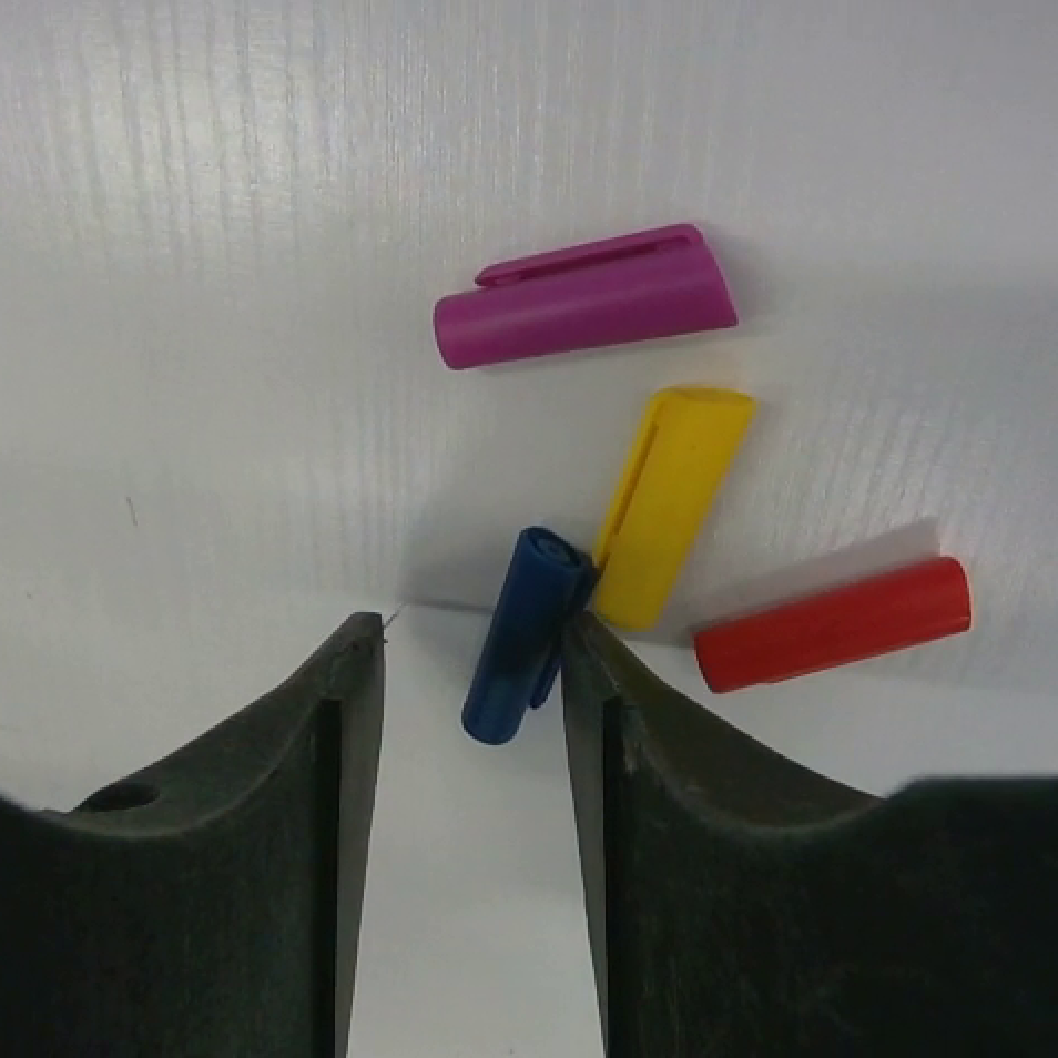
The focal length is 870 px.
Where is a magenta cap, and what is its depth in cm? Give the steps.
Location: (653, 282)
Opposite edges: (433, 321), (722, 272)
Apparent span = √((722 − 433)² + (321 − 272)²) = 293 px
Actual span ≈ 4.1 cm
Depth = focal length × actual span ÷ apparent span = 870 × 4.1 ÷ 293 = 12.2 cm
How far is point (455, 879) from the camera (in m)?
0.187
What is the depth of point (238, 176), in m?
0.130
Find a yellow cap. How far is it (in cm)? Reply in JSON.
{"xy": [693, 426], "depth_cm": 12.5}
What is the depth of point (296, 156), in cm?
12.7
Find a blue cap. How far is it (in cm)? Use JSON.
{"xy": [548, 580], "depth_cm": 14.1}
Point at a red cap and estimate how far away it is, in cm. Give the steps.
Location: (914, 604)
Opposite edges: (701, 671), (968, 588)
Apparent span = √((968 − 701)² + (671 − 588)²) = 280 px
Actual span ≈ 4.2 cm
Depth = focal length × actual span ÷ apparent span = 870 × 4.2 ÷ 280 = 13.1 cm
